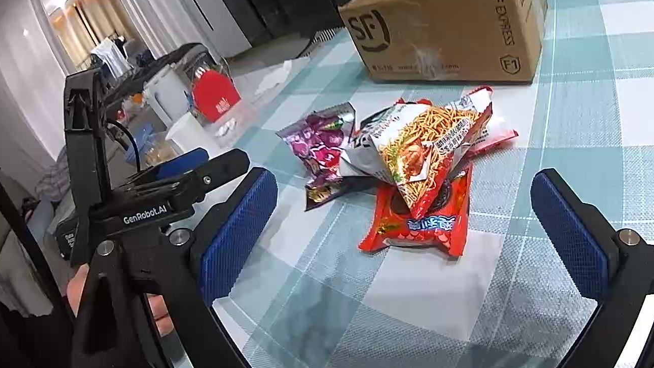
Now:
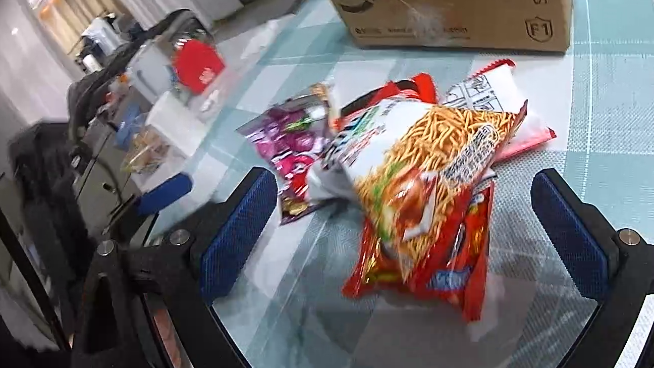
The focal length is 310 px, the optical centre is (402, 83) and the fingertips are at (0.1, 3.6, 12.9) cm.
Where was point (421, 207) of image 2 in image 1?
[421, 162]
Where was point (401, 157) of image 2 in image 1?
[409, 133]
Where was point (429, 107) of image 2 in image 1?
[428, 107]
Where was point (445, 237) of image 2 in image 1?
[437, 184]
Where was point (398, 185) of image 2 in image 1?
[407, 147]
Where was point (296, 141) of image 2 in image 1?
[329, 139]
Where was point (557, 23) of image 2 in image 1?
[524, 60]
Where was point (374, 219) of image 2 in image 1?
[392, 168]
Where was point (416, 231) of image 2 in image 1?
[418, 178]
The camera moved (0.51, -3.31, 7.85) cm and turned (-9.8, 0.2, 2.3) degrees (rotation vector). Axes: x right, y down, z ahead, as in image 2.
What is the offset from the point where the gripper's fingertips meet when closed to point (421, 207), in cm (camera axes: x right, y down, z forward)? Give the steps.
In image 1: (421, 162)
Lens distortion: small
With the camera's turn undone = (421, 162) rotated by (9.8, -0.2, -2.3) degrees = (421, 107)
Disparity in y = 107 - 207 = -100 px
Pixels from centre = 107 - 83 = 24 px
Depth = (focal length × move down - pixels from centre × move ahead) / disparity = (310 × (-3.31) - 24 × 7.85) / (-100) = (-1026.1 - 188.4) / (-100) = -1214.5 / (-100) = 12.1 cm
Right of the camera ≈ 0.8 cm
Down from the camera ≈ 5.1 cm
Offset = (right, down, depth) - fingertips = (0.8, 5.1, 12.1) - (0.1, 3.6, 12.9) = (0.7, 1.5, -0.8) cm
Is that point where the fingertips would close? maybe
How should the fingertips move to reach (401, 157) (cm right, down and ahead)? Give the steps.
In image 1: (409, 133)
Lens distortion: small
With the camera's turn undone = (409, 133) rotated by (9.8, -0.2, -2.3) degrees = (409, 79)
Disparity in y = 79 - 157 = -78 px
Pixels from centre = 79 - 83 = -4 px
Depth = (focal length × move down - pixels from centre × move ahead) / disparity = (310 × (-3.31) - (-4) × 7.85) / (-78) = (-1026.1 - (-31.4)) / (-78) = -994.7 / (-78) = 12.8 cm
Right of the camera = (x - centre x) × depth / focal length = (401 - 402) × 12.8 / 310 = 0.0 cm
Down from the camera = (y - centre y) × depth / focal length = (157 - 83) × 12.8 / 310 = 3.1 cm
Offset = (right, down, depth) - fingertips = (0.0, 3.1, 12.8) - (0.1, 3.6, 12.9) = (-0.1, -0.5, -0.1) cm
Is that point where the fingertips would close? yes
